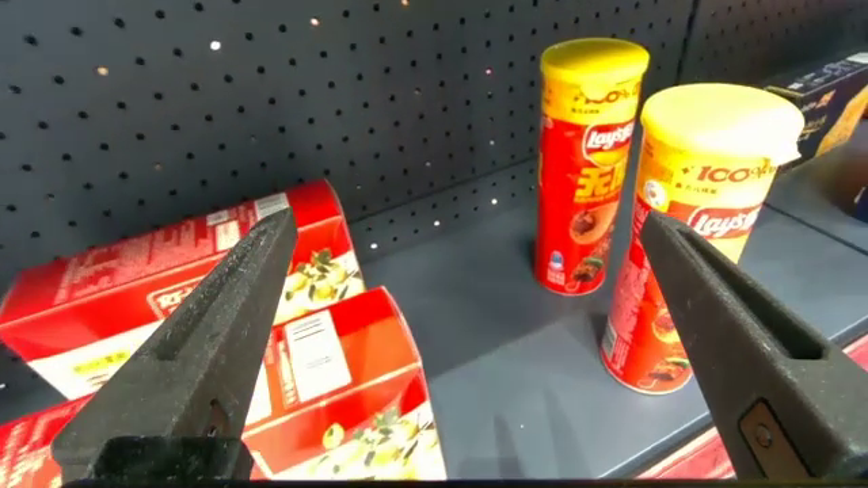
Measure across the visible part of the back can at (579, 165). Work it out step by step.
Physical span ≈ 6.4 cm
Endpoints: (538, 165), (625, 167)
Span in pixels = √((625 - 538)² + (167 - 165)²) = 87 px
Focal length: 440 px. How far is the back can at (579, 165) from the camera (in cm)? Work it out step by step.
Distance from the camera = focal length × physical span / span in pixels = 440 × 6.4 / 87 = 32.4 cm
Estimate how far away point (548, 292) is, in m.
0.417
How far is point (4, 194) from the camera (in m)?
0.323
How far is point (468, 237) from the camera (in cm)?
48.6
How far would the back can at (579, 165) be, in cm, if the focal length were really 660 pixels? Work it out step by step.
Distance from the camera = focal length × physical span / span in pixels = 660 × 6.4 / 87 = 48.6 cm
